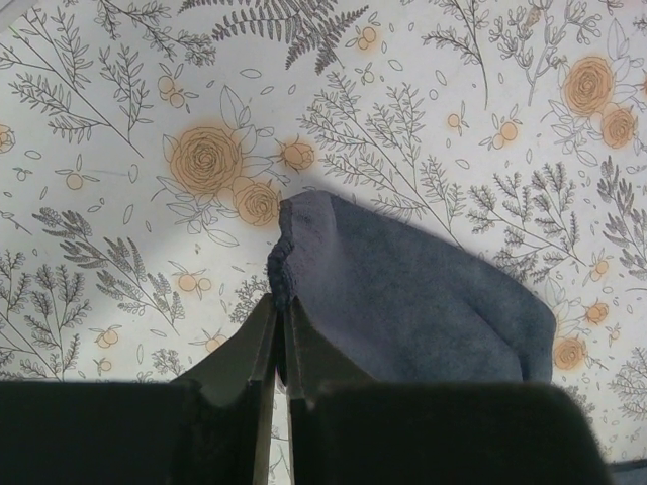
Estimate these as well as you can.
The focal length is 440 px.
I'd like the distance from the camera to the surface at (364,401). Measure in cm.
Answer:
Depth: 3.3 centimeters.
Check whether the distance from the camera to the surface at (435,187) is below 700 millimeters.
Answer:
Yes.
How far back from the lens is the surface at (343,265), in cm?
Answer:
It's about 28.6 centimeters away.
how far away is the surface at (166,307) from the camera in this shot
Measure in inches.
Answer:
About 10.6 inches.
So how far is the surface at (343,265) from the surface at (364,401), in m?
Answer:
It's about 0.253 meters.
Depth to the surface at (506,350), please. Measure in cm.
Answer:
33.3 centimeters from the camera.
